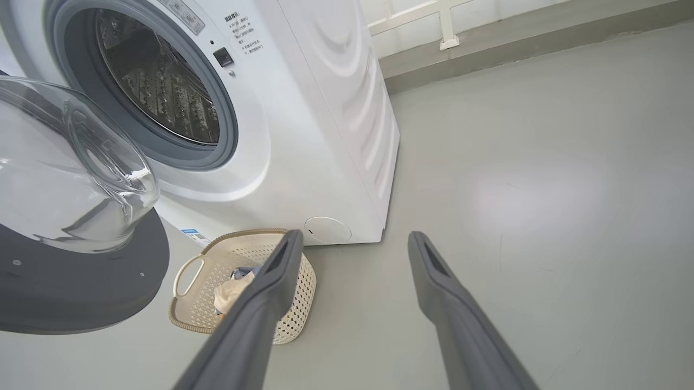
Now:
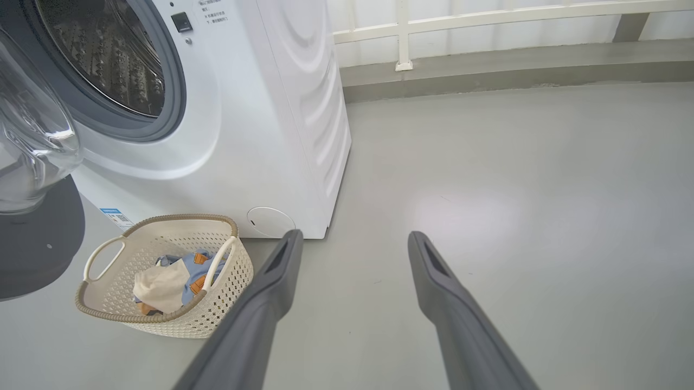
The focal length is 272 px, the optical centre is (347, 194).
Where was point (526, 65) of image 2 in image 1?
[595, 16]
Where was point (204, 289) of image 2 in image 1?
hidden
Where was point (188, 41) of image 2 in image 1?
[232, 73]
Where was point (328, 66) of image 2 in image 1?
[368, 62]
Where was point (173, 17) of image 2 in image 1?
[215, 54]
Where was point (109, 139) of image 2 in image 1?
[179, 170]
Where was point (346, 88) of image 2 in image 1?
[388, 79]
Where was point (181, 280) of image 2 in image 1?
hidden
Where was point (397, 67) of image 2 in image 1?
[441, 46]
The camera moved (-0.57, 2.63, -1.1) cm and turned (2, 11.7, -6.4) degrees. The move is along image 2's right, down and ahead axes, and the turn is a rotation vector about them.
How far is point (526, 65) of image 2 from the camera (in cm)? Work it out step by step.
In image 1: (595, 16)
Lens distortion: too large to triangulate
Depth ≈ 99.2 cm
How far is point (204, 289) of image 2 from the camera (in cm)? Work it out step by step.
In image 1: hidden, so can't triangulate
Depth ≈ 41.8 cm
